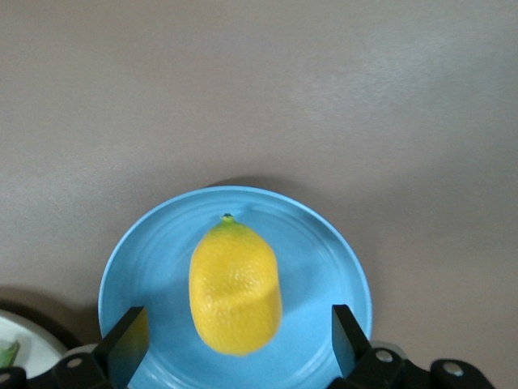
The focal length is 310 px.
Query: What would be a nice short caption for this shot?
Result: Lemon on a blue plate
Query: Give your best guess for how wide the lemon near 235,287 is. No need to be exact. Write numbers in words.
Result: six centimetres
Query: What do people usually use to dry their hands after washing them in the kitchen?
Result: A towel
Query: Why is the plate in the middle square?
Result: It's actually round.
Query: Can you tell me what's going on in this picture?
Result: A yellow lemon sits on a round blue plate on a plain greyish surface, with two dark gripper fingers at the bottom edge and part of a white dish in the lower left corner.
